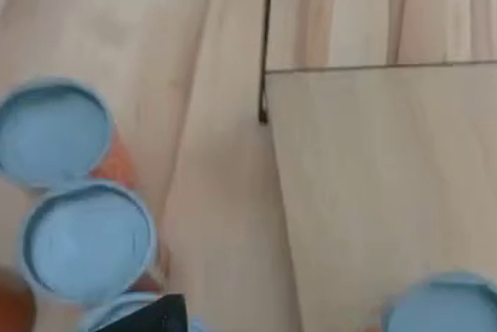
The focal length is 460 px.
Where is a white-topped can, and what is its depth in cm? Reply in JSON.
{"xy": [90, 260], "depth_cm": 23.1}
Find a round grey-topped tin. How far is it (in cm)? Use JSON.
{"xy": [49, 137], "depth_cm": 24.7}
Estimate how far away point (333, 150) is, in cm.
27.3
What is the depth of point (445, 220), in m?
0.271
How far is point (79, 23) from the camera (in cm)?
32.7
